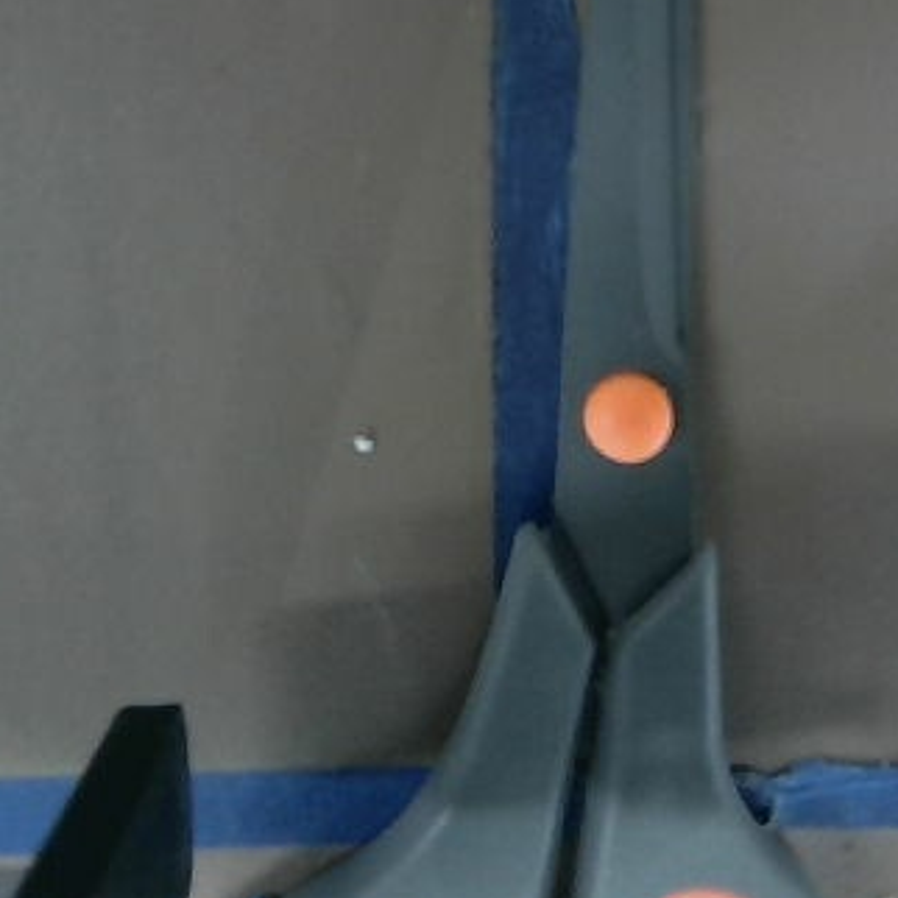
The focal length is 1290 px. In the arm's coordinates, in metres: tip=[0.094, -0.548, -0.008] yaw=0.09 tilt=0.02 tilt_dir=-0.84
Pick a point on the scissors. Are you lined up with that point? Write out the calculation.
Scissors: pixel (581, 810)
Where the gripper would land: (572, 734)
Gap right in the picture ≈ 0.000 m
Gap up in the picture ≈ -0.007 m
Picture right, in the arm's axes = (cos(yaw), sin(yaw)) = (cos(0.09), sin(0.09)) = (0.996, 0.090)
Picture up, in the arm's axes = (-sin(yaw), cos(yaw)) = (-0.090, 0.996)
Move = gap right × picture right + gap up × picture up = 0.000 × (0.996, 0.090) + (-0.007) × (-0.090, 0.996) = (0.001, -0.007) m
New position = tip + move = (0.094, -0.548) + (0.001, -0.007) = (0.095, -0.555) m
Distance to move = √(0.001² + (-0.007)²) = 0.007 m
Lined up (within 0.02 m)? 0.007 < 0.02, so yes
